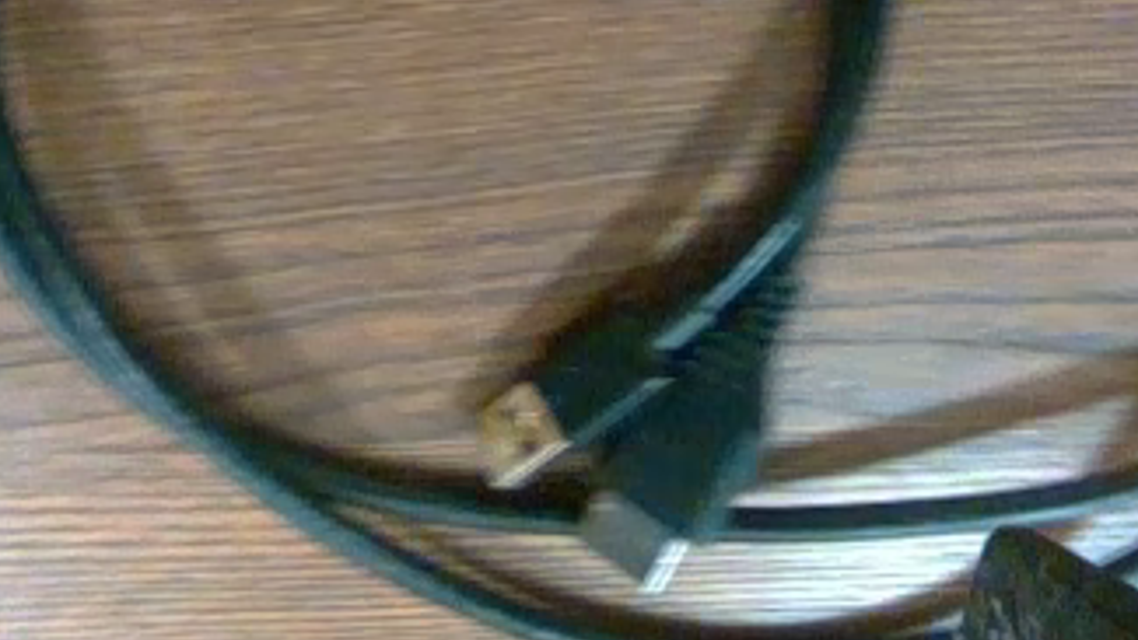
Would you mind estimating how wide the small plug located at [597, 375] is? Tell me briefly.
Measured across, the small plug located at [597, 375] comes to 1.4cm.
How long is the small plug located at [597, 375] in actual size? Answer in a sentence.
The overall length of the small plug located at [597, 375] works out to 3.4cm.
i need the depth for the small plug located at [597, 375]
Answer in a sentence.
The image puts the small plug located at [597, 375] at a depth of 17.1cm.
